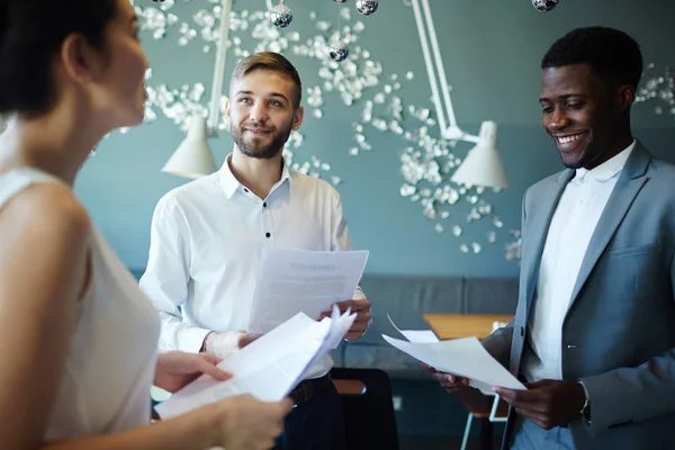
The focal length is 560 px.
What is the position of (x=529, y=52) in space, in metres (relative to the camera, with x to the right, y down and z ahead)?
(1.34, -1.20, 3.91)

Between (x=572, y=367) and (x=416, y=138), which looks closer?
(x=572, y=367)

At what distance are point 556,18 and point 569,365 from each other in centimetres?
320

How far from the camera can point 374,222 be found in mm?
3998

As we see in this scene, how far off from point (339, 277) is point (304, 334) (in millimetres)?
460

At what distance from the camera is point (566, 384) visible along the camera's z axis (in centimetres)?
131

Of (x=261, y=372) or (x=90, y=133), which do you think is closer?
(x=90, y=133)

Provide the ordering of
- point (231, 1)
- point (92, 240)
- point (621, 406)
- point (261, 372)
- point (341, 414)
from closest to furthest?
point (92, 240) < point (261, 372) < point (621, 406) < point (341, 414) < point (231, 1)

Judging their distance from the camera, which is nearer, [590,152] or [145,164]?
[590,152]

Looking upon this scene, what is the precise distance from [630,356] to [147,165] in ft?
10.9

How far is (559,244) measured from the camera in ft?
5.24

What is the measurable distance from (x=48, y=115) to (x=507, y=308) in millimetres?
3650

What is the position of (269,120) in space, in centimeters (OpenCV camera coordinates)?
(-23, -35, 186)

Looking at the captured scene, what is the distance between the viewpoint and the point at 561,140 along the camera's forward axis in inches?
62.1

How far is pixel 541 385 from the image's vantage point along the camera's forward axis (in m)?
1.32

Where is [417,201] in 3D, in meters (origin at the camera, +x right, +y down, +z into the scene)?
(0.57, -0.16, 3.98)

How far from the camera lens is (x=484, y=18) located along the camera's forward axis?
3.90 metres

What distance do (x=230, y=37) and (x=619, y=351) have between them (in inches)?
128

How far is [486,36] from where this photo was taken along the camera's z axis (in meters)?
3.91

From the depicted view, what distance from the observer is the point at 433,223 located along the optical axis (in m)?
4.00

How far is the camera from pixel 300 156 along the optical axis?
3920 millimetres

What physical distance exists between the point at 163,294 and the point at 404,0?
297 centimetres

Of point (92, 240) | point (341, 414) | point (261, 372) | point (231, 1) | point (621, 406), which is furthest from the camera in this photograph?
point (231, 1)
